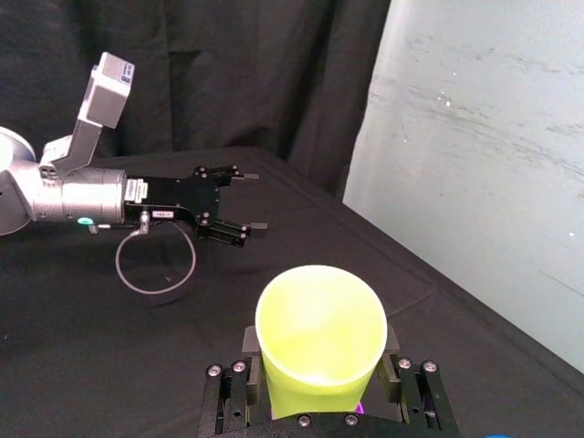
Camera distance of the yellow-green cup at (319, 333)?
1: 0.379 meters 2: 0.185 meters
2: 0.185 meters
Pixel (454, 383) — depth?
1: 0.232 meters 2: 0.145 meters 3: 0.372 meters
3: 0.372 meters
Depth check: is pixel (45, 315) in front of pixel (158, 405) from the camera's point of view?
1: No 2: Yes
1: No
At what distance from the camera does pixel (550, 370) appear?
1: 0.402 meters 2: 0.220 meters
1: 0.402 meters
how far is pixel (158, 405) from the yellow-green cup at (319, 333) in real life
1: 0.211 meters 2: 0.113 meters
1: 0.211 meters
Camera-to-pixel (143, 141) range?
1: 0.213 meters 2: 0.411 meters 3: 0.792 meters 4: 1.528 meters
3: 0.792 meters
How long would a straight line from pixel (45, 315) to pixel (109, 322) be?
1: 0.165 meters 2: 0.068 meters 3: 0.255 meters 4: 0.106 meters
2: 0.068 meters
